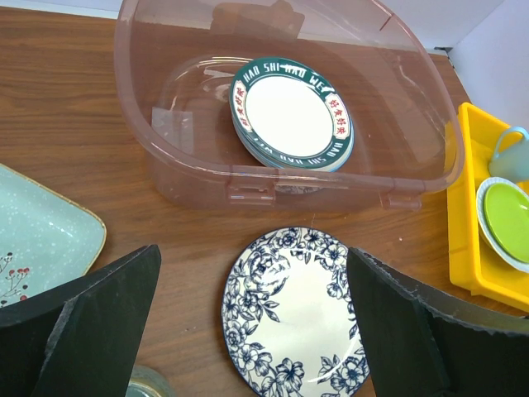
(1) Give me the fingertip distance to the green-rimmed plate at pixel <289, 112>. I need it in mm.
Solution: Distance is 392 millimetres.
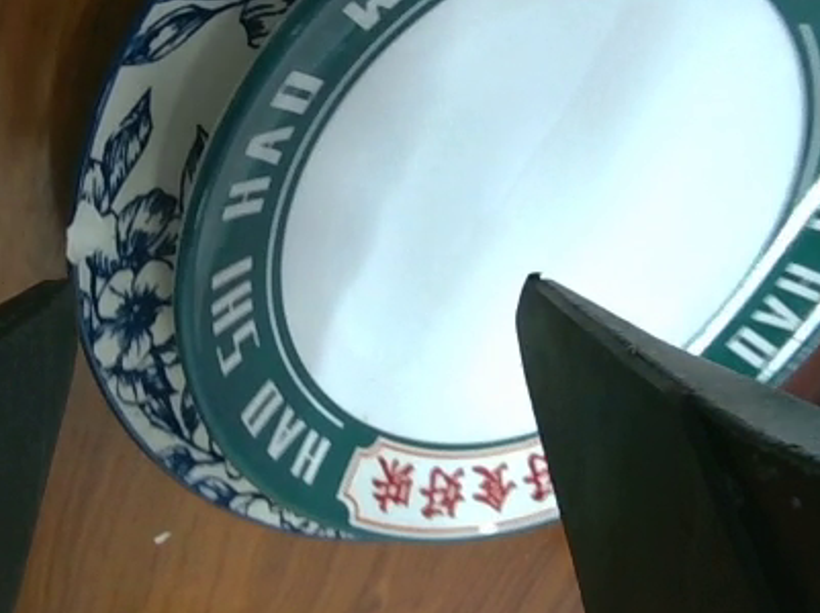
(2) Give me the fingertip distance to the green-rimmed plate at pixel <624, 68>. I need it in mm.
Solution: Distance is 100 millimetres.
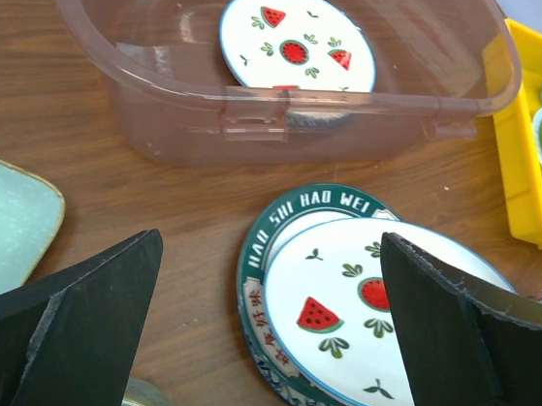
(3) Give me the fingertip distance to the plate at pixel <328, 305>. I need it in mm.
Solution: Distance is 175 millimetres.
